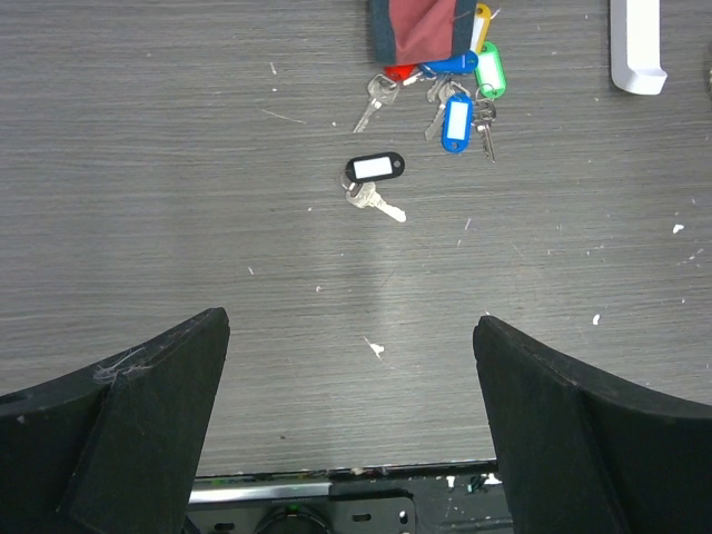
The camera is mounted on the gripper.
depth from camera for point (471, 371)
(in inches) About 14.4in.
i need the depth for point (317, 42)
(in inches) It's about 14.1in away.
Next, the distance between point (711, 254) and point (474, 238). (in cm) Just about 21.0cm.
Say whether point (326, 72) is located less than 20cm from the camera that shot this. no
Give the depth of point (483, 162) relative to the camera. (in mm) Close to 365mm.
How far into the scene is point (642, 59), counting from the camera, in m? I'd estimate 0.347m.
